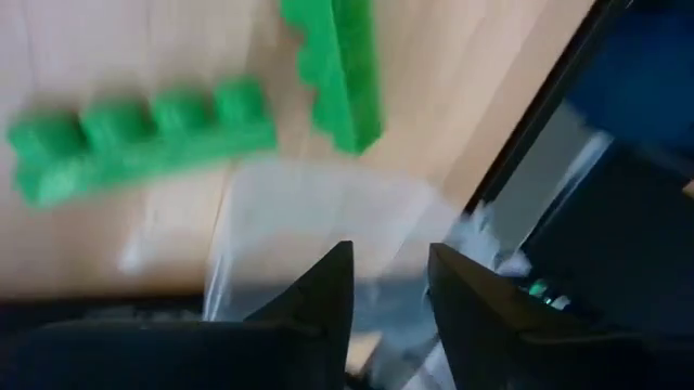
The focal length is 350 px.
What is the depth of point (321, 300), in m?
0.068
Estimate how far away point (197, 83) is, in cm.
19.7
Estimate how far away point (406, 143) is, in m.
0.278
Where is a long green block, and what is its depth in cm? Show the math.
Pixel: (131, 141)
Endpoints: (135, 99), (148, 176)
Apparent size = √((148 − 135)² + (176 − 99)²) = 78 px
Physical size ≈ 4.2 cm
Depth = focal length × physical size ÷ apparent size = 350 × 4.2 ÷ 78 = 18.8 cm
